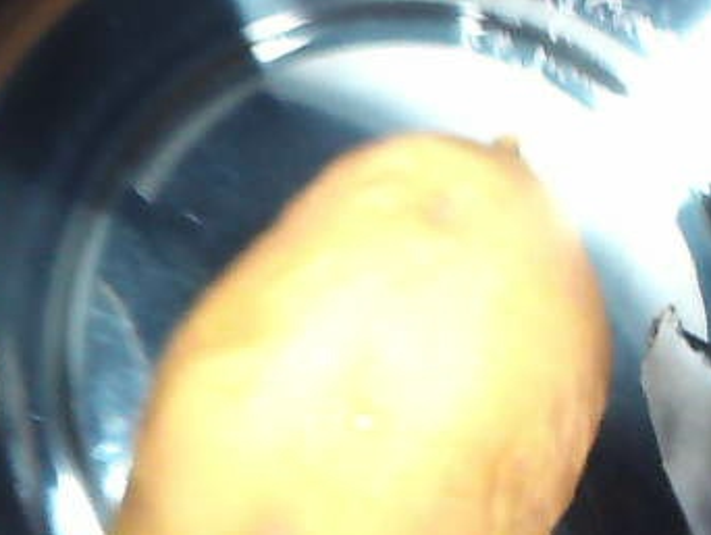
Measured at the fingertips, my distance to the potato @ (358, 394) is 2.0 cm.
